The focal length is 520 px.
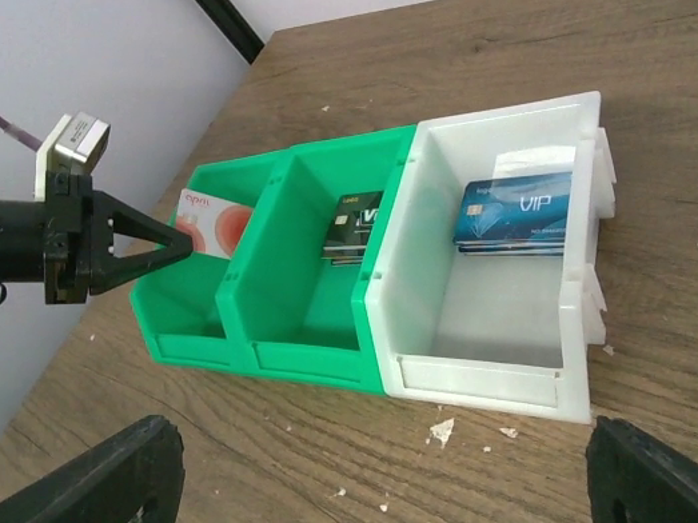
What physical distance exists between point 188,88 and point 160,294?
42.4cm

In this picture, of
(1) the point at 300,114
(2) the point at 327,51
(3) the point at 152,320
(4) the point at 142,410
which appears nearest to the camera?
(3) the point at 152,320

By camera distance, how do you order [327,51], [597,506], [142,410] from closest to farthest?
[597,506]
[142,410]
[327,51]

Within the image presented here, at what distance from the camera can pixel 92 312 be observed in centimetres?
62.9

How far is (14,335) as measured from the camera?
0.65 meters

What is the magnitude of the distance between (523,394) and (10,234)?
33.1 cm

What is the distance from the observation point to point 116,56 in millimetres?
692

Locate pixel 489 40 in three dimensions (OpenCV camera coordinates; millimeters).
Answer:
(138, -217, 502)

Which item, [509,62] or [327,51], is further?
[327,51]

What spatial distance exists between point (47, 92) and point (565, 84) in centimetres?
58.7

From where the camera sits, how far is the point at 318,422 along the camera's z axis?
1.237 ft

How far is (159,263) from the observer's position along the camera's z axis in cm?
40.2

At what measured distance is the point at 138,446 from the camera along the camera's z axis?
0.08 metres

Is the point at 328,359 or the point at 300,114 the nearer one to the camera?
the point at 328,359

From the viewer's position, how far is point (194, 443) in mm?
431

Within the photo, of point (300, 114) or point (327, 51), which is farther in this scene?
point (327, 51)

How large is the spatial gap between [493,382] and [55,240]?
291 mm

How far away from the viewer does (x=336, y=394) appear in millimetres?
381

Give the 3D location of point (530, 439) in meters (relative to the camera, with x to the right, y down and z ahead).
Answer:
(0.104, 0.102, 0.292)

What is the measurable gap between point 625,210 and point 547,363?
11.8cm

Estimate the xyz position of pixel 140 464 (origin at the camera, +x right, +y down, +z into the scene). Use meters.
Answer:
(-0.032, 0.032, 0.082)

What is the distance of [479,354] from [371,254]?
0.318 feet

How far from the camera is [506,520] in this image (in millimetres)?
277
